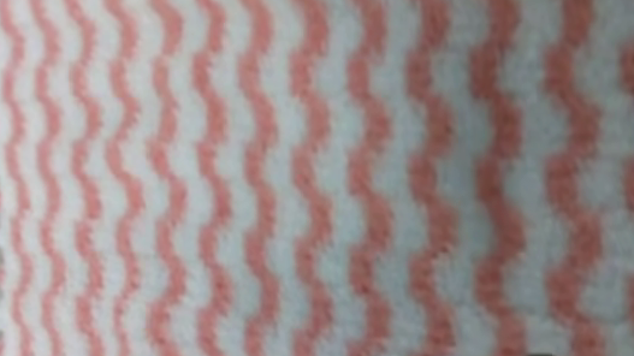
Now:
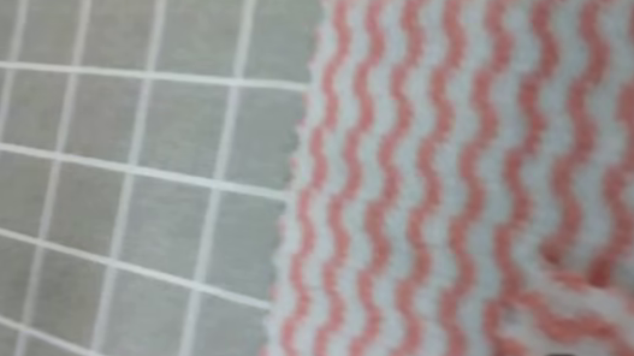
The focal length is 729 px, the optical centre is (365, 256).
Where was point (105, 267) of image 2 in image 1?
out of view
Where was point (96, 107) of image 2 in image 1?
out of view
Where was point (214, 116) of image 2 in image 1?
out of view
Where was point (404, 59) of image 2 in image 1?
out of view
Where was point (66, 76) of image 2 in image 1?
out of view
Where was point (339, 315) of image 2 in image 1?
[56, 43]
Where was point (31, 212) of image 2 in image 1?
out of view
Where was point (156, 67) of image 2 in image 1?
out of view
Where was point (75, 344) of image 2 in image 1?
out of view
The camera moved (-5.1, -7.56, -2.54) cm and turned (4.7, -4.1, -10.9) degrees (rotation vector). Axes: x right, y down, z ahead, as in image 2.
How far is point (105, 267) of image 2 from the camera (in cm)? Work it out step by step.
Same point in image 1: out of view, so can't triangulate
Depth: about 30.7 cm
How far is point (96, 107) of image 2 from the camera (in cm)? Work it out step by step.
Same point in image 1: out of view, so can't triangulate
Depth: about 32.1 cm
